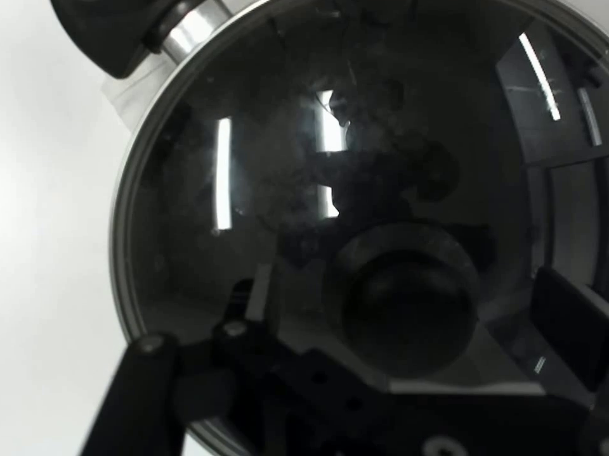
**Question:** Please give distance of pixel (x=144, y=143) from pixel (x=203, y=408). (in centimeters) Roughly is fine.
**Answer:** 13 centimetres or so.

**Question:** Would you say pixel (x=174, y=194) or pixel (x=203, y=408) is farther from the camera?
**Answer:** Pixel (x=174, y=194) is the farther one.

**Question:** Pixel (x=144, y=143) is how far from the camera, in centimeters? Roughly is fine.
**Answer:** It's roughly 20 centimetres from the lens.

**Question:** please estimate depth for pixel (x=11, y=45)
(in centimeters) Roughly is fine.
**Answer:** The camera is 30 centimetres from pixel (x=11, y=45).

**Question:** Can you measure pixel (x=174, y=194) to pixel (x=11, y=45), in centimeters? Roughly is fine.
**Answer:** My estimate is 18 centimetres.

